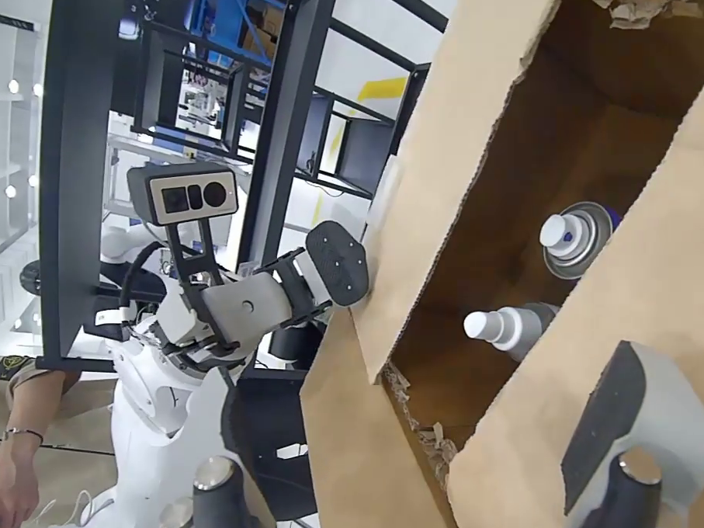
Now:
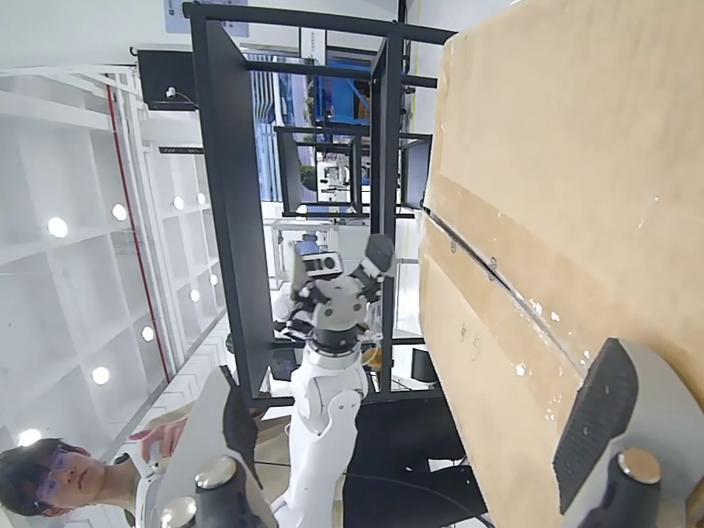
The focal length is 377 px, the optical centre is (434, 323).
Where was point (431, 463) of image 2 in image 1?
[280, 451]
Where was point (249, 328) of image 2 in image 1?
[68, 265]
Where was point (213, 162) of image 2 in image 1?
[59, 35]
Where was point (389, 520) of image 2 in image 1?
hidden
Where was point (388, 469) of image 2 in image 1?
hidden
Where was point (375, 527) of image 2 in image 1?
hidden
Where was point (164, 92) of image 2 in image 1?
out of view
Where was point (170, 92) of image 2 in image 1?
out of view
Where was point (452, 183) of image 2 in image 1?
[449, 153]
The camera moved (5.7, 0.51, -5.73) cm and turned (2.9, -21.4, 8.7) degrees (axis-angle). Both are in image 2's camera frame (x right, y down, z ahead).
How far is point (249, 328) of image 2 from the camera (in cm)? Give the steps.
Match in image 1: (68, 265)
Lens distortion: too large to triangulate
Depth by eye ≈ 78.3 cm
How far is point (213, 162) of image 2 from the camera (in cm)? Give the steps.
Match in image 1: (59, 35)
Lens distortion: too large to triangulate
Depth by eye ≈ 63.0 cm
